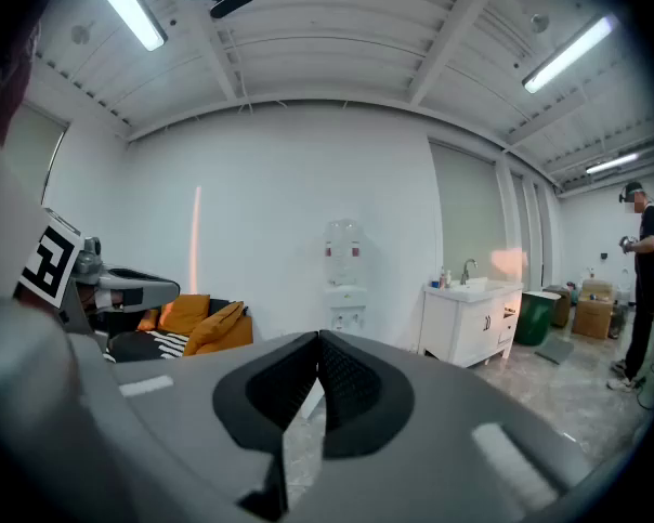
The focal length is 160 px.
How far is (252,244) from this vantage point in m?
1.431

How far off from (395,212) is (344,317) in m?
1.119

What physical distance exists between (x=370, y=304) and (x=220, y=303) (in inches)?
57.03

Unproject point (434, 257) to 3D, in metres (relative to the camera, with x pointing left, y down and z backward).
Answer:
(-1.154, -0.034, -1.582)

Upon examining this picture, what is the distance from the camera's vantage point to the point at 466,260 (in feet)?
5.513

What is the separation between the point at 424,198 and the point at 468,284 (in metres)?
1.085

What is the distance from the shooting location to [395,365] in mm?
67

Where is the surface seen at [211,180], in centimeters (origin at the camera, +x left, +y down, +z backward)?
(123.2, -85.7, -139.2)

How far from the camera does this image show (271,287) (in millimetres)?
1445

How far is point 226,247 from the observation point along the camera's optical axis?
1.409 metres

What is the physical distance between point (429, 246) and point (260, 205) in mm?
1771

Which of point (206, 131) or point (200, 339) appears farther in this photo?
point (206, 131)

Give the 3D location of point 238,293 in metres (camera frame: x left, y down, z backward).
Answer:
(0.832, 0.317, -1.421)

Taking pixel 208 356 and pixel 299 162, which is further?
pixel 299 162

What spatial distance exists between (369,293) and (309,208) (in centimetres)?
98.4

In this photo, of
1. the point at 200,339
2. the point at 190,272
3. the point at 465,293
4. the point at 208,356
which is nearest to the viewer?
the point at 208,356

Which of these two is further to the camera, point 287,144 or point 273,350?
point 287,144

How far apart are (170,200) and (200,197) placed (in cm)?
45.2

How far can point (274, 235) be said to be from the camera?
144.7cm

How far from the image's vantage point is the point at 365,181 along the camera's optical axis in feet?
4.958

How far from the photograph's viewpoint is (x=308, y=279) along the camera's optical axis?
1.470 metres

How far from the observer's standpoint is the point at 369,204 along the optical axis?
1.511 metres

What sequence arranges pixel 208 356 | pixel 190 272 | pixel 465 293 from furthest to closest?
pixel 190 272
pixel 465 293
pixel 208 356
